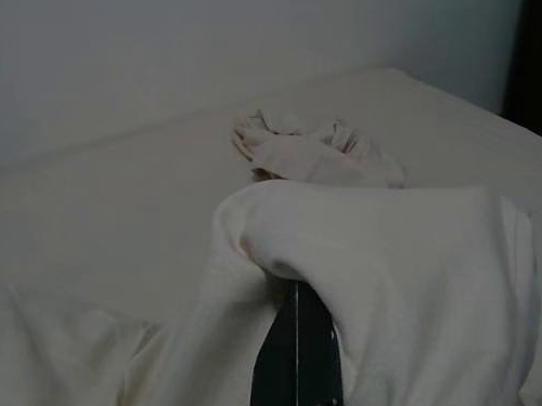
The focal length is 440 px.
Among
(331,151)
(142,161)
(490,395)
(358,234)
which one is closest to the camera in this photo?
(490,395)

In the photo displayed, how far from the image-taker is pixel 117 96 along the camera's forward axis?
0.96 m

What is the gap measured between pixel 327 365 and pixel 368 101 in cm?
100.2

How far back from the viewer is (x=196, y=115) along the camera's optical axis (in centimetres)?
104.3

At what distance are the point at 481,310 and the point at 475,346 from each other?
10 mm

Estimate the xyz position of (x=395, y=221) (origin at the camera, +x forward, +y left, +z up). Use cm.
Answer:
(10.8, -3.1, -0.5)

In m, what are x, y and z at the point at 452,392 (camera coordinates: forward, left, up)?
(0.071, -0.030, -0.032)

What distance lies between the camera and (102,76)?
930 mm

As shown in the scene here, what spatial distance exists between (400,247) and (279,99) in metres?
1.00

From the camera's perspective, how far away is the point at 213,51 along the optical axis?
98.5 cm

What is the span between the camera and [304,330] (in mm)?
80

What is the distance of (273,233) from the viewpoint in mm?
108

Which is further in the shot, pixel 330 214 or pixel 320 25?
pixel 320 25

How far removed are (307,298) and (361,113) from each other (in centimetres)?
92.0

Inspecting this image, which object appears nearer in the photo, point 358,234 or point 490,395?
point 490,395

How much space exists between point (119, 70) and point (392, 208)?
93.3cm

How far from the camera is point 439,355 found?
0.08 m

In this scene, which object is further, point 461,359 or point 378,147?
point 378,147

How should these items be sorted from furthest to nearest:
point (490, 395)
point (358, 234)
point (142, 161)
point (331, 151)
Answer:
point (142, 161) > point (331, 151) > point (358, 234) > point (490, 395)

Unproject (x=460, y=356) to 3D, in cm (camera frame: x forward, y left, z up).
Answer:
(7.6, -3.4, -2.8)

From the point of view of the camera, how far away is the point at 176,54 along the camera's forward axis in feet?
3.14

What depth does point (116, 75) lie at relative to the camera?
93.9cm
